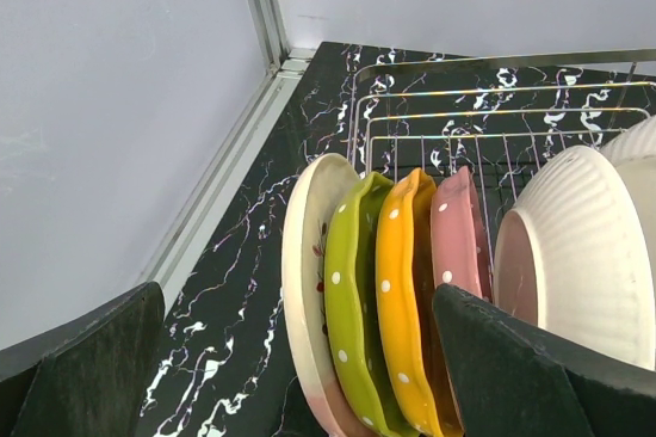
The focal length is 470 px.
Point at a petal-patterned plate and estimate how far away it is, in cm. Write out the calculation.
Position in the image: (350, 252)
Opposite edges: (352, 188), (378, 432)
Size in the image = sqrt((378 - 352)**2 + (432 - 188)**2) = 245 px
Physical size ~ 14.8 cm
Depth = focal length * physical size / size in the image = 470 * 14.8 / 245 = 28.4 cm
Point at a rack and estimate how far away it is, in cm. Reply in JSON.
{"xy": [499, 125], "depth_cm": 55.7}
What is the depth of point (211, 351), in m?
0.46
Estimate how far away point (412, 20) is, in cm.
62.4
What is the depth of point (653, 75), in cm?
56.2
